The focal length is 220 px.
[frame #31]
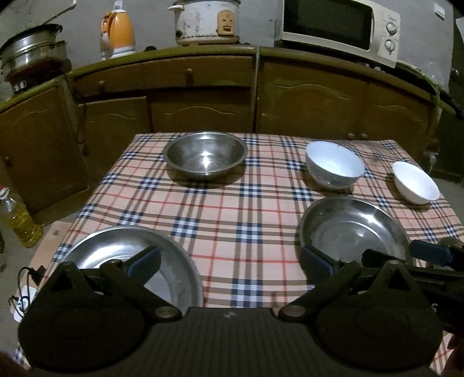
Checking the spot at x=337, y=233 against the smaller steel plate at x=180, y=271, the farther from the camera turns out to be the spot at x=337, y=233.
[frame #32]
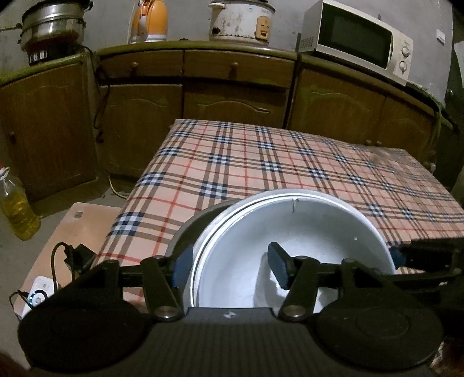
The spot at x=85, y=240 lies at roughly 36 cm from the camera.
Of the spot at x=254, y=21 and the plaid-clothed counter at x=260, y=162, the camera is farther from the spot at x=254, y=21.
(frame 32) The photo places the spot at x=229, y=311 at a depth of 6 cm.
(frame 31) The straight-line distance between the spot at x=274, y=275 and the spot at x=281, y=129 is 57 cm.
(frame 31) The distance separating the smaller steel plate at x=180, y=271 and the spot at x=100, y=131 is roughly 81 cm.
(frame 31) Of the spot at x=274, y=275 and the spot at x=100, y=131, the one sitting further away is the spot at x=100, y=131.
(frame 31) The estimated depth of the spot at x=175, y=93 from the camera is 67 cm.
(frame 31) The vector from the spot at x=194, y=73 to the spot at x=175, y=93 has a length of 11 cm.
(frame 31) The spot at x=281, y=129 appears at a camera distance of 72 cm.
